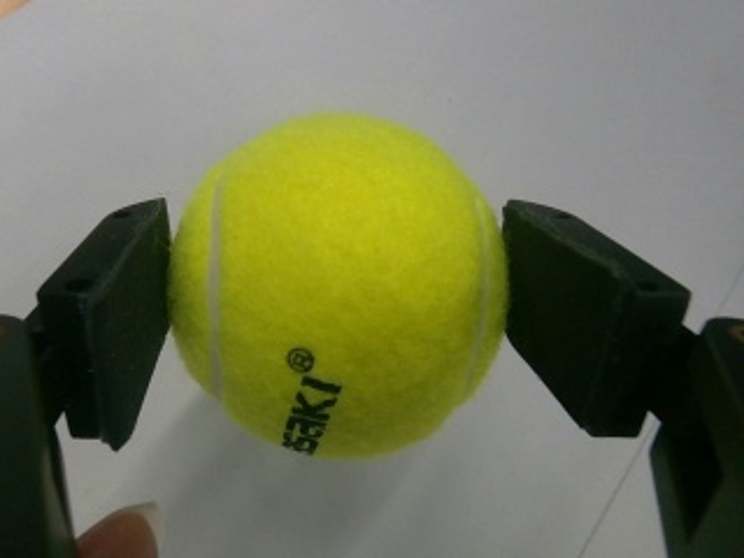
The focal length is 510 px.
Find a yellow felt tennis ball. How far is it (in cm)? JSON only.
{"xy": [338, 275], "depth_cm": 8.3}
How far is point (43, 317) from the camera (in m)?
0.08
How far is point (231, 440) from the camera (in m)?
0.16
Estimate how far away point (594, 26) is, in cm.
25.1
